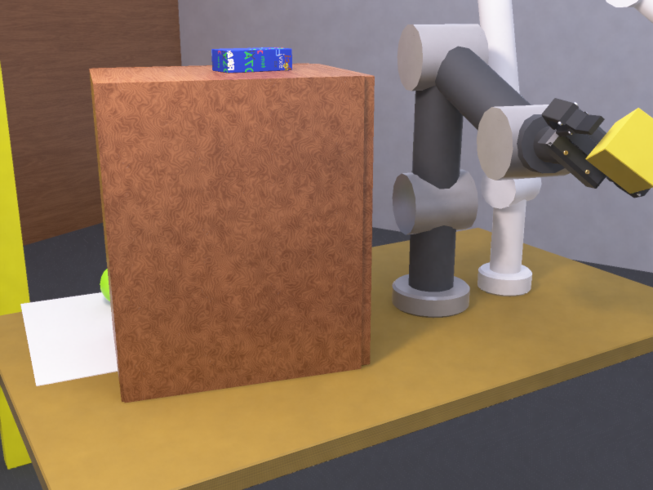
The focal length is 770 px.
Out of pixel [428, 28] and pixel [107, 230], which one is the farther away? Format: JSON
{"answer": "pixel [428, 28]"}
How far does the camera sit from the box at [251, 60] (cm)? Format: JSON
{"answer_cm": 97.9}
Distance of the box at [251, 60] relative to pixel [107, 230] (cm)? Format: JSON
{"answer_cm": 28.6}
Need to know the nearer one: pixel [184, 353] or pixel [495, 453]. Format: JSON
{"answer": "pixel [184, 353]"}
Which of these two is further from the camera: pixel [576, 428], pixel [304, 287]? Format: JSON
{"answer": "pixel [576, 428]"}
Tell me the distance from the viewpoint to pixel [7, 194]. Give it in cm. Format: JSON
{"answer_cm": 225.2}
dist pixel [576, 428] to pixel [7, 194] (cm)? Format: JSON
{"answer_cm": 203.2}
